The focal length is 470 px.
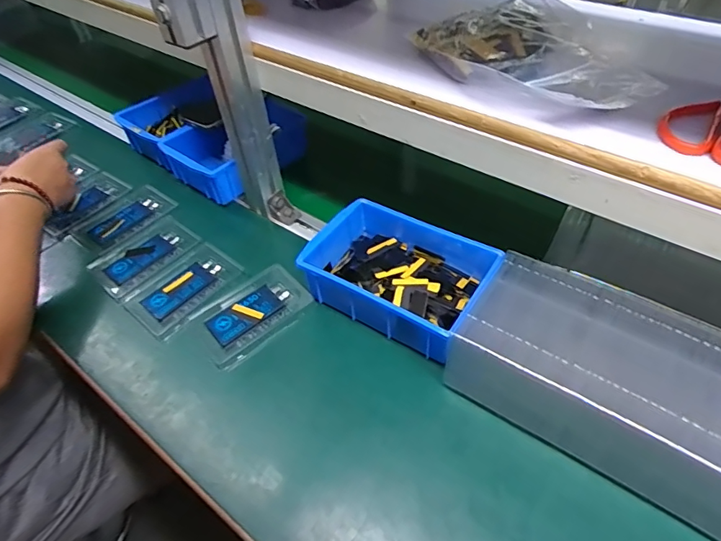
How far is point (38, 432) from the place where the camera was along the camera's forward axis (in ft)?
1.978

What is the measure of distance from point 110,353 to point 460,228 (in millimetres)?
688

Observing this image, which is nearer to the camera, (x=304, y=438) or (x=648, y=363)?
(x=648, y=363)

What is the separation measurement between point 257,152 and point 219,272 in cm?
15.8

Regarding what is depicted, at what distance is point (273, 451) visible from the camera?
0.445 m

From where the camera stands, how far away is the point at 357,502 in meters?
0.414

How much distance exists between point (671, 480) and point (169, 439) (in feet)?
1.457

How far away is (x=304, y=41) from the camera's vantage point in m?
0.583

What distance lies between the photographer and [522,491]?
415 mm

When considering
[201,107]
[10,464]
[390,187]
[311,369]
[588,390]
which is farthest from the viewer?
[390,187]

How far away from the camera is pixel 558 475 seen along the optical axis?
419 mm

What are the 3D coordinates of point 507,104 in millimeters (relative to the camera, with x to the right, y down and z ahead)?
(129, -146, 417)

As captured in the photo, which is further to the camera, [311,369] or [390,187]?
[390,187]

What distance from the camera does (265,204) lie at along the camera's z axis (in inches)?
25.62

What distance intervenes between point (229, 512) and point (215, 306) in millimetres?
229

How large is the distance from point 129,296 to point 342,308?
0.860ft

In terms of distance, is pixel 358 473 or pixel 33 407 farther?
pixel 33 407

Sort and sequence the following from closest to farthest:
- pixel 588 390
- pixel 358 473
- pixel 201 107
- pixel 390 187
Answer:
pixel 588 390 < pixel 358 473 < pixel 201 107 < pixel 390 187

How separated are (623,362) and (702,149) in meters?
0.174

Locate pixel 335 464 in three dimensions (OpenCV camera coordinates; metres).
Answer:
(-0.023, 0.180, 0.439)

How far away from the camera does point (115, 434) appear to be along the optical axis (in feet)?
2.300

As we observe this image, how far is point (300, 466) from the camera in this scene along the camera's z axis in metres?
0.436

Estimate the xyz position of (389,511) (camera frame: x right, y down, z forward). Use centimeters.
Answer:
(2.5, 20.8, 40.8)
